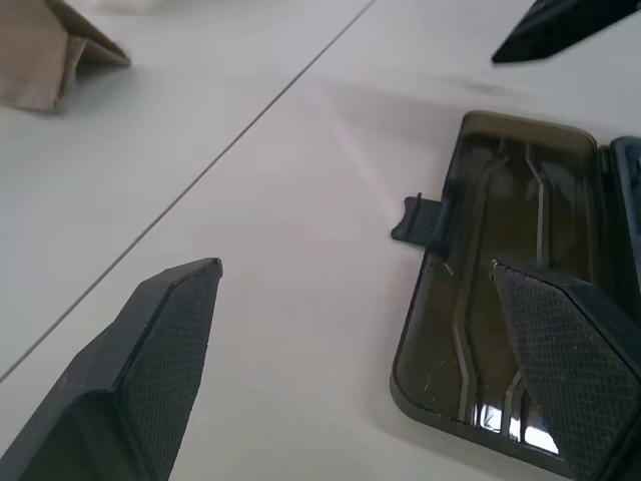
please estimate depth for the surface at (457, 318)
~16.8 cm
How do the surface at (611, 234) and the surface at (585, 154) compare, which is closer to the camera?
the surface at (611, 234)
Work out how far the surface at (377, 141) is from the camera's viewpoint.
~24.6 cm
Does the surface at (250, 130) fall at a range of less than 60 cm from the camera? Return a boolean.
true
Is the surface at (40, 127) more in the foreground than the surface at (595, 376)? Return a boolean.
false
How far is it from the surface at (585, 154) over to the surface at (250, 130)?
~20.8 cm
